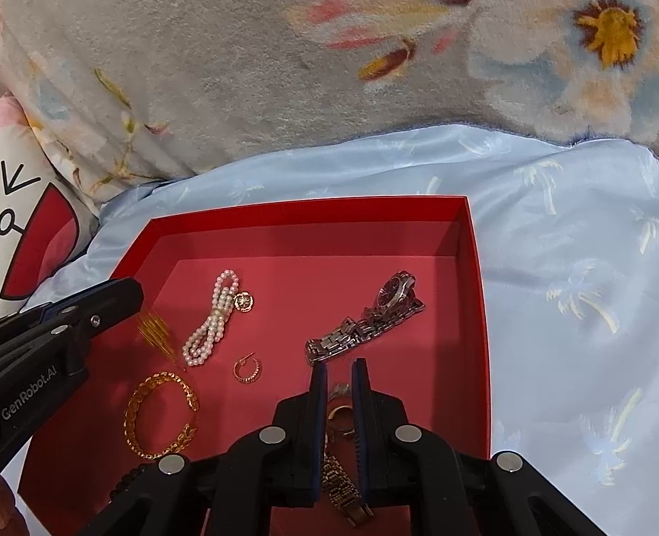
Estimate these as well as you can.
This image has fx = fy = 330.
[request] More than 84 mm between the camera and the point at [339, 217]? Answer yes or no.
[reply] yes
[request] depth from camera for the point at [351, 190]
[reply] 25.7 cm
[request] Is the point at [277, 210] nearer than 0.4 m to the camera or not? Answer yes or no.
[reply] yes
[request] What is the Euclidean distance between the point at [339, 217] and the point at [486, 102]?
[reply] 17.5 cm
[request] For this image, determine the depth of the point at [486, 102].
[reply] 23.7 cm
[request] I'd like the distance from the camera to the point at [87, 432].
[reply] 16.4 cm
